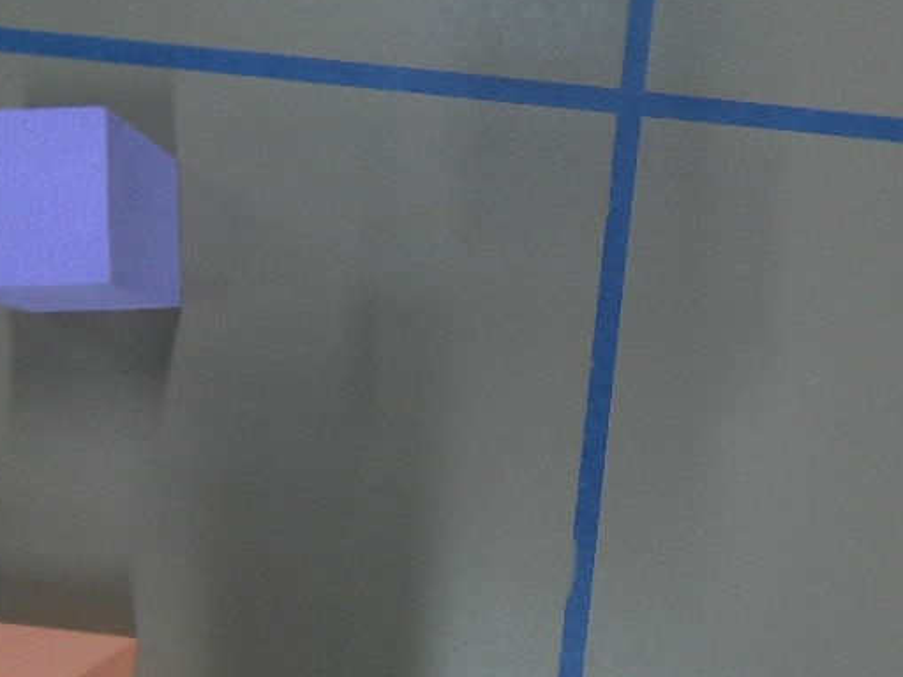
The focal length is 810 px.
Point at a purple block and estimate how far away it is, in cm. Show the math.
Location: (60, 196)
Edge pixels: (63, 108), (63, 309)
Span in pixels = 309 - 108 = 201 px
True span ~ 7.4 cm
Distance from the camera = focal length * true span / span in pixels = 810 * 7.4 / 201 = 29.8 cm
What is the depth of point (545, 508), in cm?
33.4
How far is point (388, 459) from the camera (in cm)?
33.3
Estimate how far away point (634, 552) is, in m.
0.335
